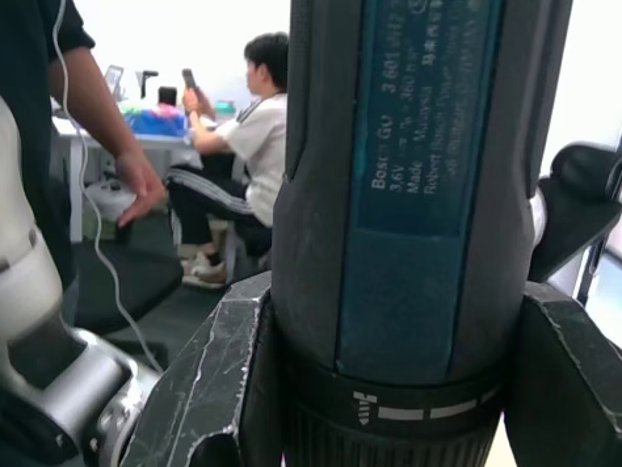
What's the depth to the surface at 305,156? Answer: Maybe 7 cm.
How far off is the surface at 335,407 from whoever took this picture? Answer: About 7 cm from the camera.
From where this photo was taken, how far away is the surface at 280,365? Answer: Approximately 8 cm.
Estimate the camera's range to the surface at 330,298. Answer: The camera is 7 cm from the surface at 330,298.
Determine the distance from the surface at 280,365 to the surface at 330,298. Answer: Best guess: 2 cm.
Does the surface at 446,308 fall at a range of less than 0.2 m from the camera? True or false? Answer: true
